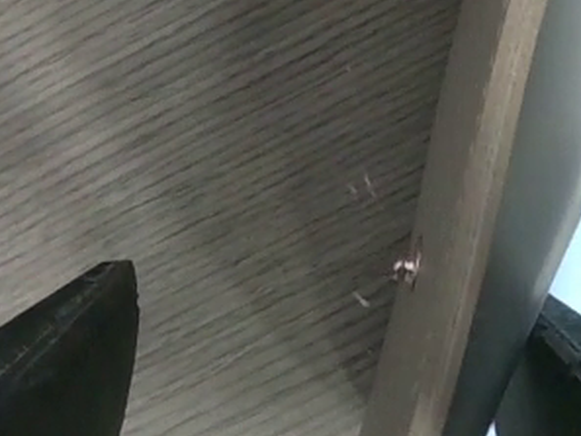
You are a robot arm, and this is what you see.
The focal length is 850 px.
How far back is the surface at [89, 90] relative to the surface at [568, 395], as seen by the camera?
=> 5.3 centimetres
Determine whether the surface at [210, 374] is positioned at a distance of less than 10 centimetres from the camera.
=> No
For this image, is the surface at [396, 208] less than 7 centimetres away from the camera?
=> No
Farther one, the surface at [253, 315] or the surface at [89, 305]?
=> The surface at [253, 315]
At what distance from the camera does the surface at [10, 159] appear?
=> 15.6 centimetres
